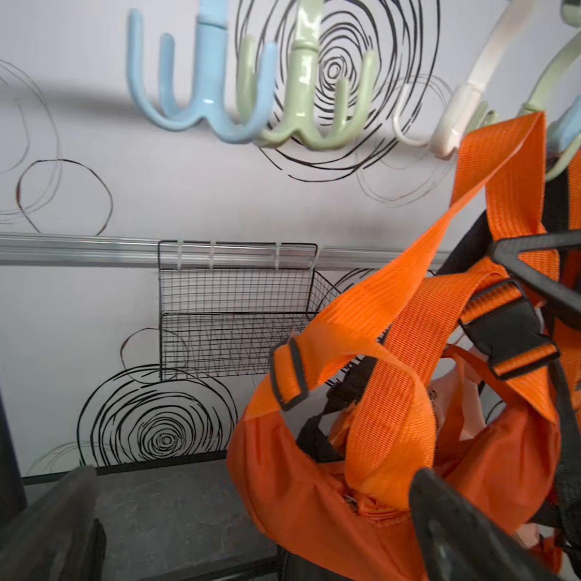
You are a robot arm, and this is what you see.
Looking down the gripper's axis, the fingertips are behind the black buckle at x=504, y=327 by 12.5 cm.
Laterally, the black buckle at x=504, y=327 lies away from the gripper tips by 17.2 cm to the right.
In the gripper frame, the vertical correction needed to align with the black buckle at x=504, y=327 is 3.0 cm down.
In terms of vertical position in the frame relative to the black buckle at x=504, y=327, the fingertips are further down.
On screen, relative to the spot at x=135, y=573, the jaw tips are higher.
